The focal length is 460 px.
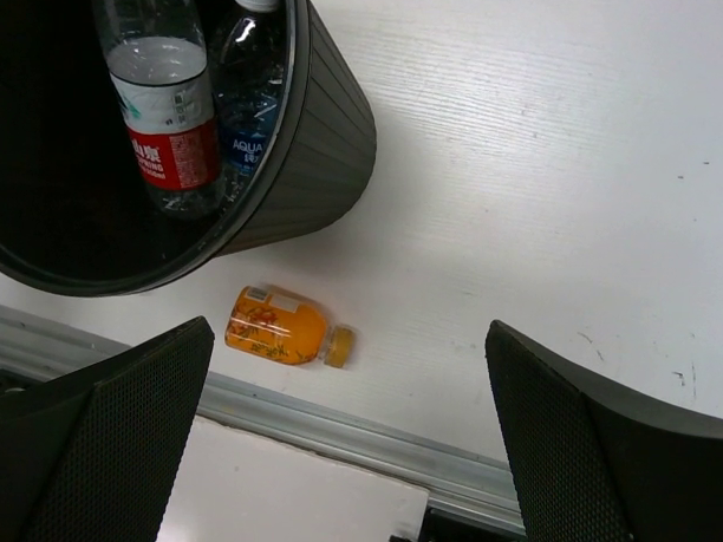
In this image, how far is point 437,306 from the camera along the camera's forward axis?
0.455 metres

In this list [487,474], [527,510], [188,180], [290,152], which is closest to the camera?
[527,510]

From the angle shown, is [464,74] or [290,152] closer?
[290,152]

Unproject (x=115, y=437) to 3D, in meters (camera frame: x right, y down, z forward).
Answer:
(-0.051, 0.034, 0.095)

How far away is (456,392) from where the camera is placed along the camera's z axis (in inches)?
18.05

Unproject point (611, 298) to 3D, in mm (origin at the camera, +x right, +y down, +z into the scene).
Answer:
(227, 25, 414)

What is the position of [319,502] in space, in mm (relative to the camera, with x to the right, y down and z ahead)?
(-46, 254, 503)

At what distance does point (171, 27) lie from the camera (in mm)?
284

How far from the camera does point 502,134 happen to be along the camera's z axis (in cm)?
42.5

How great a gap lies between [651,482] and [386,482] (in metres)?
0.463

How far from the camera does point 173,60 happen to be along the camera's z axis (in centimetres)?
29.3

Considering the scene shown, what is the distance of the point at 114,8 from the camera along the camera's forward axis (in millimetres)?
272

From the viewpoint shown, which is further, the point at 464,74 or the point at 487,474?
the point at 487,474

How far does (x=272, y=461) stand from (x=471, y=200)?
0.354 m

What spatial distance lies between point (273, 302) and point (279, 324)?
23mm

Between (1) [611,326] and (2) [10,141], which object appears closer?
(2) [10,141]

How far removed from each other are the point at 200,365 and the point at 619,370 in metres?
0.403

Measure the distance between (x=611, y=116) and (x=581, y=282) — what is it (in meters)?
0.149

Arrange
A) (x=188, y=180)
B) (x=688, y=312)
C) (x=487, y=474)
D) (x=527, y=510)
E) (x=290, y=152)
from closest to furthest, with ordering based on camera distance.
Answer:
1. (x=527, y=510)
2. (x=290, y=152)
3. (x=188, y=180)
4. (x=688, y=312)
5. (x=487, y=474)

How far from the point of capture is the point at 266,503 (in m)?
0.520

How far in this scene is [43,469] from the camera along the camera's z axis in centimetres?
7.4

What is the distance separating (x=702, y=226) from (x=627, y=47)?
0.545 feet

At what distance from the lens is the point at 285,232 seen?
0.332 m
